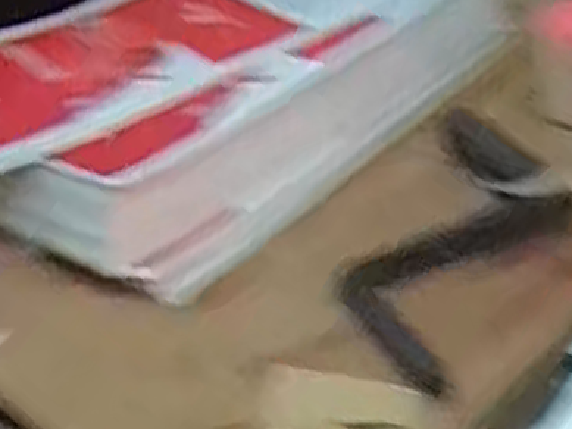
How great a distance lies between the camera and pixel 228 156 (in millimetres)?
666

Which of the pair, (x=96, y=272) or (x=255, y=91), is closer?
(x=96, y=272)

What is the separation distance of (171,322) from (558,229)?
0.747 feet

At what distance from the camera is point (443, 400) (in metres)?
0.542

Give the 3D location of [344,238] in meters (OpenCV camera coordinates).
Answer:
(0.036, 0.015, 0.663)

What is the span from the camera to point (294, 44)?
2.422ft

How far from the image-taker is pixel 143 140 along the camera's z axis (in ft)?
2.137

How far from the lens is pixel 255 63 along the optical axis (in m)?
0.716

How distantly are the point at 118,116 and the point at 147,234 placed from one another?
88mm

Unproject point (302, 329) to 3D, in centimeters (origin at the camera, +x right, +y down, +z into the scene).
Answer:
(0.9, 6.2, 58.0)

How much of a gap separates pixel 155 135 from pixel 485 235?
0.205m

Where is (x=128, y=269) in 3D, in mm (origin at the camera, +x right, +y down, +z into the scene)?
(-89, 31, 612)

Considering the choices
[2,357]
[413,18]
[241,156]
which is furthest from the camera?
[413,18]

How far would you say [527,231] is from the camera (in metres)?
0.629

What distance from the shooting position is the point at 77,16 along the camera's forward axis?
0.829m

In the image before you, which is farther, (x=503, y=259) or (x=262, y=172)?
(x=262, y=172)

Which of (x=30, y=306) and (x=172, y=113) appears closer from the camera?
(x=30, y=306)

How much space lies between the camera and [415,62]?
2.458 ft

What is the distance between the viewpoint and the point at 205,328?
59.1 cm

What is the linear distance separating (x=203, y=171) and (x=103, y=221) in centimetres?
7.1

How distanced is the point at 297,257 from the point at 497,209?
12.1 centimetres

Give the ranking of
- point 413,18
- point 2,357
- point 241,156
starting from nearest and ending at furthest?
point 2,357 < point 241,156 < point 413,18

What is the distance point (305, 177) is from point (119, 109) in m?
0.124
